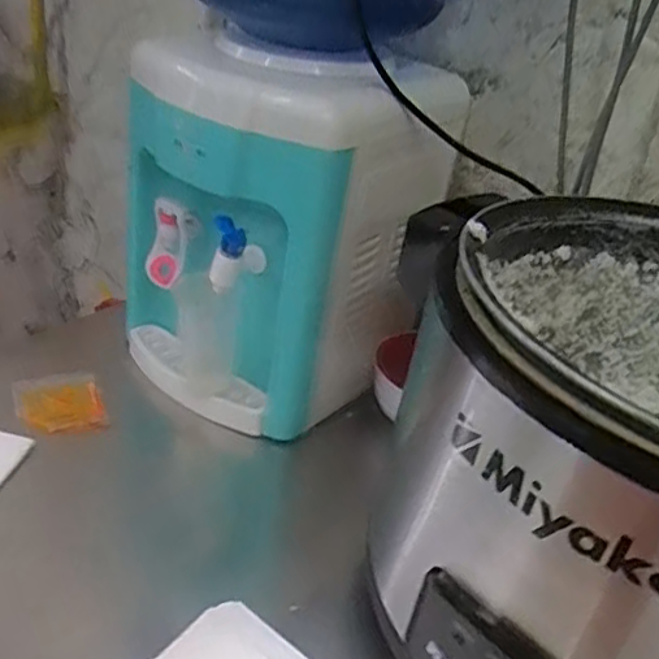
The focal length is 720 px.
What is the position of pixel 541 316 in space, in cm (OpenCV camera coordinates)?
(19.0, -1.2, 66.3)

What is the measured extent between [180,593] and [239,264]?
362mm

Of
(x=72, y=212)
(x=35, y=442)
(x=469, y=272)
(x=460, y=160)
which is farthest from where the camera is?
(x=72, y=212)

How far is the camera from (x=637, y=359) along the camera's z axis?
27.03 inches

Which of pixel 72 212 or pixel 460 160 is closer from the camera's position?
pixel 460 160

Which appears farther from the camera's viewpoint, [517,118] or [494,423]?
[517,118]

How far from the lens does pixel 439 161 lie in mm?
767

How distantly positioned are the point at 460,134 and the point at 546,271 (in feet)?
0.779

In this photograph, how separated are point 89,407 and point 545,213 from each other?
0.503 metres

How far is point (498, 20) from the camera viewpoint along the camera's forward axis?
765mm

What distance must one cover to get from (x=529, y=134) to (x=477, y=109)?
0.206 feet

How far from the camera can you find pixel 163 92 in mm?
747

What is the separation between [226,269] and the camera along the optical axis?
2.306ft

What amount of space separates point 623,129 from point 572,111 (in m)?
0.051

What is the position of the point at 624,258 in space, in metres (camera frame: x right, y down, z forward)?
(0.255, -0.062, 0.642)

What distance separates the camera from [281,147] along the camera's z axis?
0.612 m

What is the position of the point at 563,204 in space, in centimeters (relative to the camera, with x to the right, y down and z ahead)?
(19.3, -10.3, 61.0)

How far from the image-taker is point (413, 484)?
22.04 inches

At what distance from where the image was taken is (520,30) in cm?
77.1

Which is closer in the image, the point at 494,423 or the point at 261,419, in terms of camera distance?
the point at 494,423

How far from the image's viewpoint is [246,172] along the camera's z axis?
0.632 m

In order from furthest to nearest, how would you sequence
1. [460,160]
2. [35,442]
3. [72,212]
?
[72,212]
[460,160]
[35,442]

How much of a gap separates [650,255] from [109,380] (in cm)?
59.9
